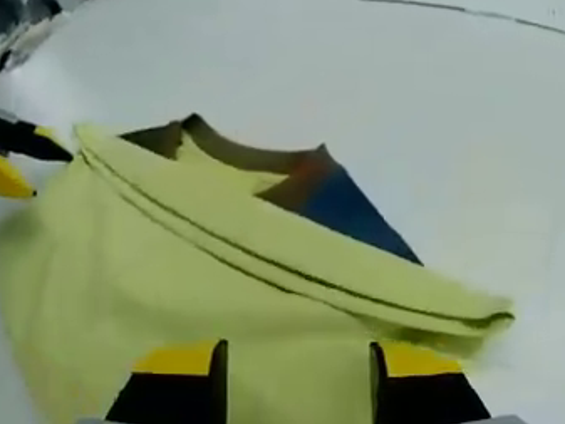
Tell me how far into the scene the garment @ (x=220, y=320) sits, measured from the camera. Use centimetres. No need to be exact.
16 cm
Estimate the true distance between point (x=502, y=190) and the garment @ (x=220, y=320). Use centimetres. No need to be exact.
15 cm
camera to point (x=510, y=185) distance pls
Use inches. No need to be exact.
6 in
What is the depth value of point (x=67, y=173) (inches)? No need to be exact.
12 in
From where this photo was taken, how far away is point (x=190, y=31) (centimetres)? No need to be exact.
43 cm
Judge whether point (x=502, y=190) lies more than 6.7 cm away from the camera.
yep
